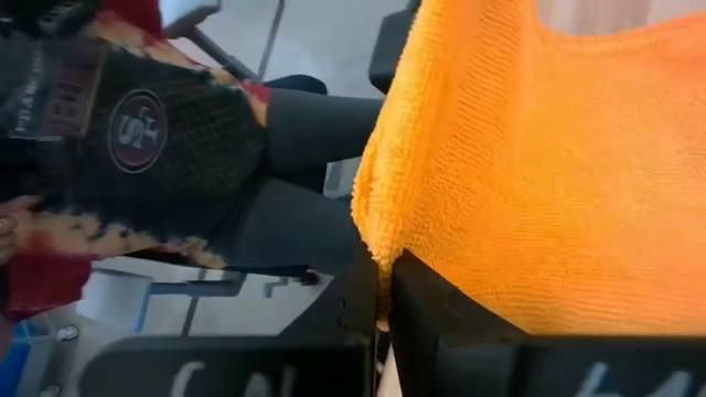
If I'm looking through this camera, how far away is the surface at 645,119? about 0.171 metres
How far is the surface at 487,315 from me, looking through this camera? about 0.062 metres
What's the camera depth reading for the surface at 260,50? about 1.855 metres
